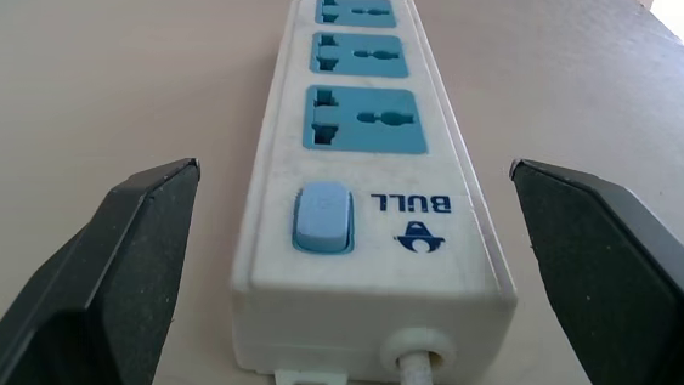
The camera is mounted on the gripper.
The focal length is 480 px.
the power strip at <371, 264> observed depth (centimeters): 9.0
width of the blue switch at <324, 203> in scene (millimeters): 12
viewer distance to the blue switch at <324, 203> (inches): 3.8
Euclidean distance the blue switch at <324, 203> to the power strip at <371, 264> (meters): 0.015
